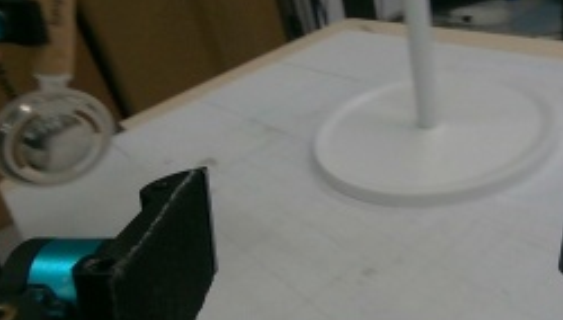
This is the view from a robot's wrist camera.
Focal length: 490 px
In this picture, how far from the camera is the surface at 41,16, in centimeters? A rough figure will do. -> approximately 28 centimeters
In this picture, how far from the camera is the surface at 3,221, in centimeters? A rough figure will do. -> approximately 190 centimeters
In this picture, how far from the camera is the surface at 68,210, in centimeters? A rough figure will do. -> approximately 49 centimeters
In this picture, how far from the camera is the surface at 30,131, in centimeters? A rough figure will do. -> approximately 31 centimeters
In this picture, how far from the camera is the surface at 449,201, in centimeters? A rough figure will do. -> approximately 34 centimeters
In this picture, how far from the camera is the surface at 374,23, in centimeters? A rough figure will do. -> approximately 80 centimeters
